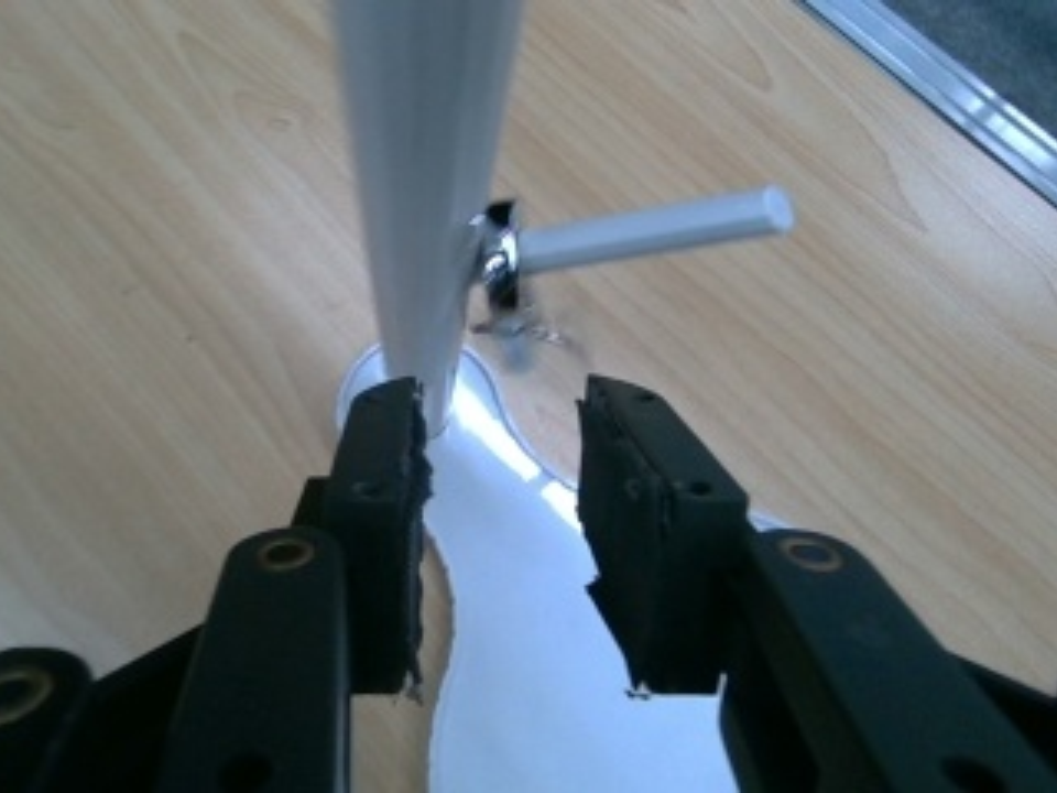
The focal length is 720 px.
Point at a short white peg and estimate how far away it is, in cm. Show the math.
Location: (652, 229)
Edge pixels: (521, 251), (792, 206)
Apparent size = sqrt((792 - 521)**2 + (251 - 206)**2) = 275 px
True size ~ 4.3 cm
Distance = focal length * true size / apparent size = 720 * 4.3 / 275 = 11.3 cm
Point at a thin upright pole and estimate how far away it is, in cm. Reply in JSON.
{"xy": [431, 163], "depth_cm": 9.7}
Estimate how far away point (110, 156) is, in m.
0.29
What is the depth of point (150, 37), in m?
0.30
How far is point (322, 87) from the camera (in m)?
0.30
